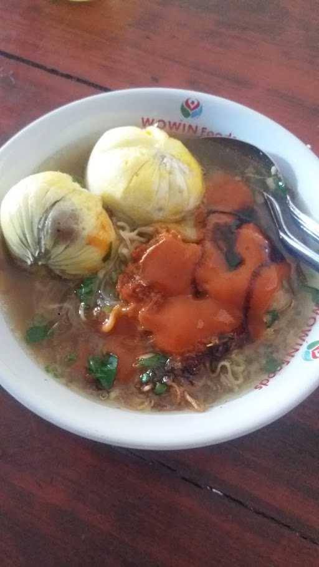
the white meatball wrapping located at <144, 174> grip opening: 0.062 meters
the white meatball wrapping located at <144, 174> camera range: 0.454 meters
